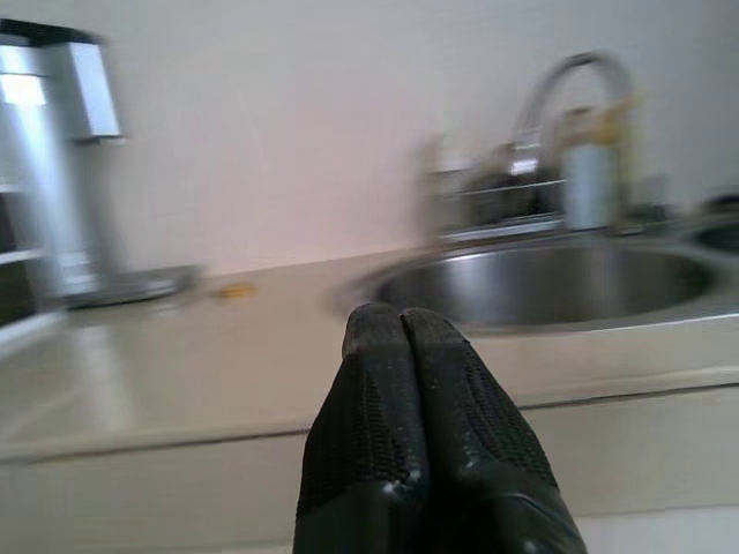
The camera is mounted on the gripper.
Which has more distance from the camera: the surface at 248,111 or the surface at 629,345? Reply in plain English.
Of the surface at 629,345 and the surface at 248,111, the more remote from the camera is the surface at 248,111.
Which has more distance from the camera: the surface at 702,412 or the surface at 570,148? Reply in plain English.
Of the surface at 570,148 and the surface at 702,412, the more remote from the camera is the surface at 570,148.
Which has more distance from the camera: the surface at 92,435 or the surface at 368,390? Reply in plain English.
Of the surface at 368,390 and the surface at 92,435, the more remote from the camera is the surface at 92,435.
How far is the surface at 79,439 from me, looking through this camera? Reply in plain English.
The image puts the surface at 79,439 at a depth of 10.4 inches.
